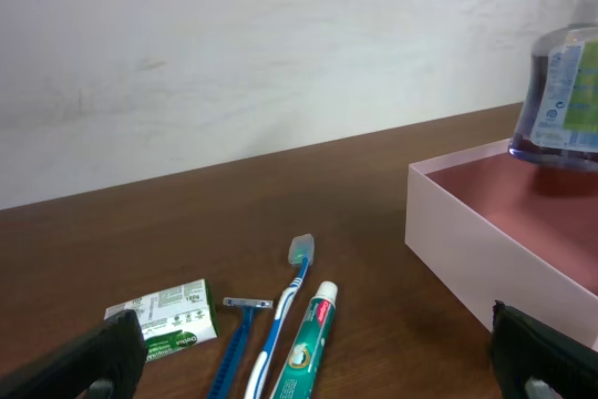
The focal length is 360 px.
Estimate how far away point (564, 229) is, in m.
0.37
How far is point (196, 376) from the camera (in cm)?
27.4
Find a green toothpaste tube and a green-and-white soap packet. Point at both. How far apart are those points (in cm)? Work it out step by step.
Green toothpaste tube: at (295, 382), depth: about 24.4 cm
Green-and-white soap packet: at (175, 310), depth: about 29.3 cm
Difference in the image plane: about 10.7 cm
Depth difference = 29.3 - 24.4 = 4.9 cm
Straight-line distance = sqrt(difference in the image plane^2 + depth difference^2) = sqrt(10.7^2 + 4.9^2) = 11.8 cm
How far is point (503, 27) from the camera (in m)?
0.64
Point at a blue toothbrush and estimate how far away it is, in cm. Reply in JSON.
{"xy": [302, 243], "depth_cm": 37.9}
